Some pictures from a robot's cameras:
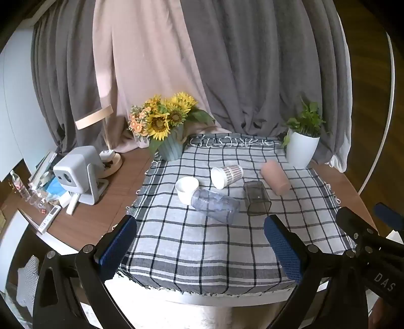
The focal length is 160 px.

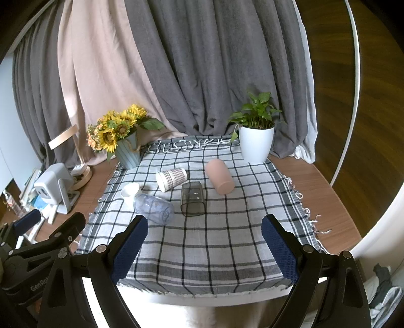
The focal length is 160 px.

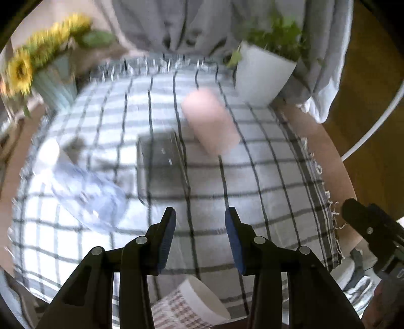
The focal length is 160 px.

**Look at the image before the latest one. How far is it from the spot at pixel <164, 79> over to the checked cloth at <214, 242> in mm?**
Measured in 3D, the distance from the spot at pixel <164, 79> to the checked cloth at <214, 242> is 612 mm.

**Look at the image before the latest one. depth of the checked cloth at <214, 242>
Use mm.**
The camera is separated from the checked cloth at <214, 242> by 356 mm.

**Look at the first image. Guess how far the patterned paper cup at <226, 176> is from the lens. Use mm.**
Looking through the camera, the patterned paper cup at <226, 176> is about 472 mm away.

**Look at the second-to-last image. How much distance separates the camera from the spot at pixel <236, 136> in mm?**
The spot at pixel <236, 136> has a depth from the camera of 541 mm.

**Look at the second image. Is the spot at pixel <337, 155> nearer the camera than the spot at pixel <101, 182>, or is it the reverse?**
Looking at the spot at pixel <337, 155> and the spot at pixel <101, 182>, what sits nearer the lens is the spot at pixel <337, 155>.

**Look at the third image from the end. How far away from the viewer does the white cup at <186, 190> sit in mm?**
The estimated depth of the white cup at <186, 190> from the camera is 460 mm.

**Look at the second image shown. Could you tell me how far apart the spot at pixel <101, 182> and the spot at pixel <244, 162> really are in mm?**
From the spot at pixel <101, 182> to the spot at pixel <244, 162> it is 651 mm.

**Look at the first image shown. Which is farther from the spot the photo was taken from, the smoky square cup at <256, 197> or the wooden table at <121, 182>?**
Measured from the camera, the farther of the smoky square cup at <256, 197> and the wooden table at <121, 182> is the wooden table.

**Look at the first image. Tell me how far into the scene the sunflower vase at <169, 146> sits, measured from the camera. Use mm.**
From where the picture was taken, the sunflower vase at <169, 146> is about 608 mm away.

